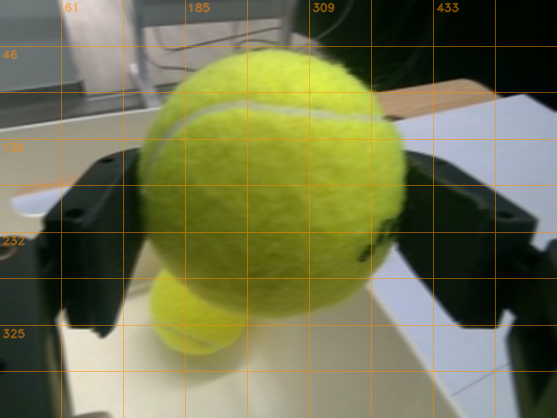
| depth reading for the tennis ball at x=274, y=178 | 0.080 m. |
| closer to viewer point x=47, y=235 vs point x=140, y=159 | Point x=47, y=235. |
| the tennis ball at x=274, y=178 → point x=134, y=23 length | 1.770 m. |
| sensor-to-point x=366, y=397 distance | 0.160 m. |
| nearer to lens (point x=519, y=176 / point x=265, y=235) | Point x=265, y=235. |
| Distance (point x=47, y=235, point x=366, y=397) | 0.141 m. |
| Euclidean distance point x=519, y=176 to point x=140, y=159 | 0.513 m. |
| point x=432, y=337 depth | 0.306 m. |
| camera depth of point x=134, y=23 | 1.547 m. |
